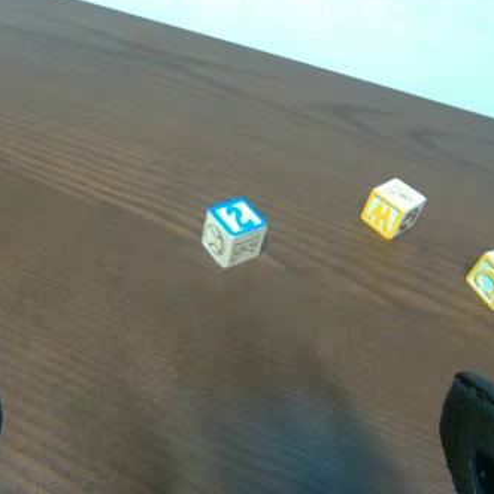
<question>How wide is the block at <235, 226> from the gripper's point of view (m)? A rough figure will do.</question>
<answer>Best guess: 0.04 m.</answer>
